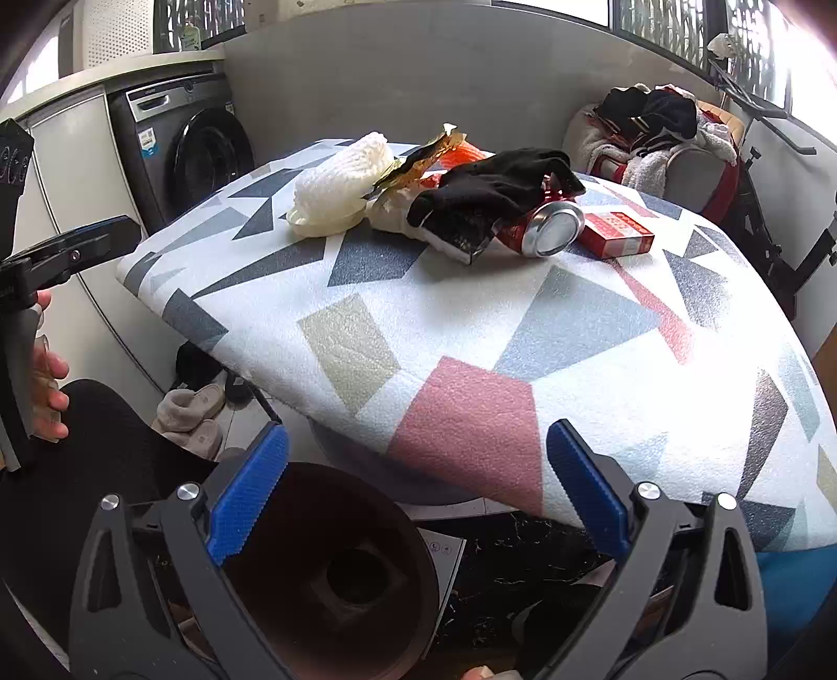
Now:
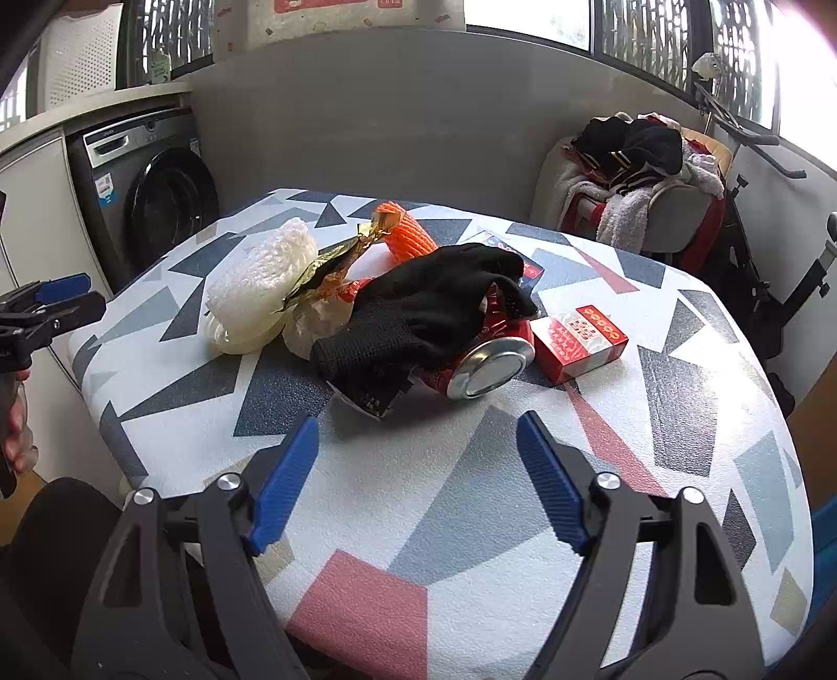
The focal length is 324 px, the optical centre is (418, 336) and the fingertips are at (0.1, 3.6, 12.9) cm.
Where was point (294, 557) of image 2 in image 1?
[401, 367]
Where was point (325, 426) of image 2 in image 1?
[418, 273]
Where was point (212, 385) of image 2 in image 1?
[299, 258]
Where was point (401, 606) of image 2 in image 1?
[510, 400]
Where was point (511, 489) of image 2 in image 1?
[583, 316]
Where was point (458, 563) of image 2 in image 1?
[553, 364]
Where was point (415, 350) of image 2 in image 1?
[499, 201]
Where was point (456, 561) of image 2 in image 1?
[551, 363]
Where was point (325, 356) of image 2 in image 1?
[433, 197]
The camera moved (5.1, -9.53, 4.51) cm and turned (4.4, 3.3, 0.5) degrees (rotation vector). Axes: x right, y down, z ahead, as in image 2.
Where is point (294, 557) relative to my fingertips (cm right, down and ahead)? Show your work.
In image 1: (401, 367)
Lens distortion: too large to triangulate
Depth by eye ~ 14.6 cm
Right of the camera ~ -7.3 cm
Down from the camera ~ 13.0 cm
Offset = (right, down, depth) - fingertips = (-7.3, 13.0, 14.6) - (0.1, 3.6, 12.9) = (-7.4, 9.4, 1.7) cm
If I closed now, would that point be between the fingertips? no
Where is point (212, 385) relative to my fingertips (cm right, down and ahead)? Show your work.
In image 1: (299, 258)
Lens distortion: too large to triangulate
Depth by eye ~ 24.1 cm
Right of the camera ~ -18.2 cm
Down from the camera ~ 4.4 cm
Offset = (right, down, depth) - fingertips = (-18.2, 4.4, 24.1) - (0.1, 3.6, 12.9) = (-18.3, 0.8, 11.2) cm
If I closed now, would that point be between the fingertips? no
